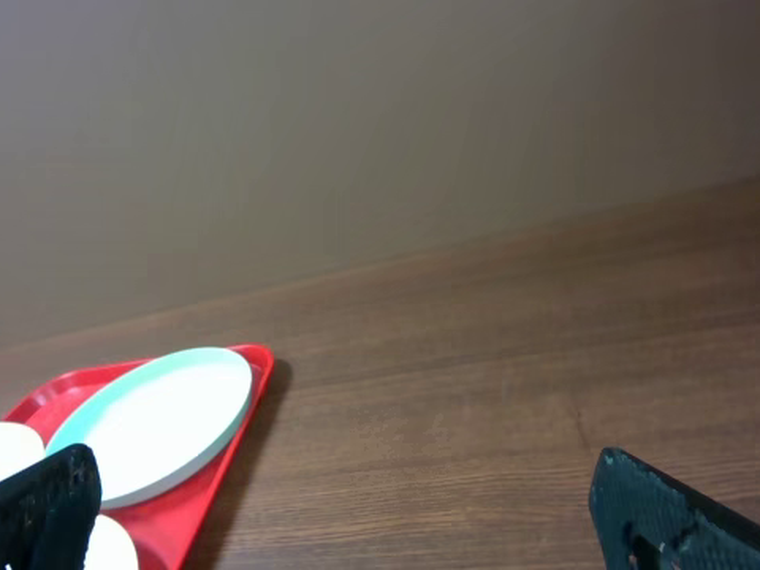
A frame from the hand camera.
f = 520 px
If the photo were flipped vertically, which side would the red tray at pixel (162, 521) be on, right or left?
left

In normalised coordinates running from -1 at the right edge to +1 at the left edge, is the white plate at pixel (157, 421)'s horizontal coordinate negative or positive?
positive

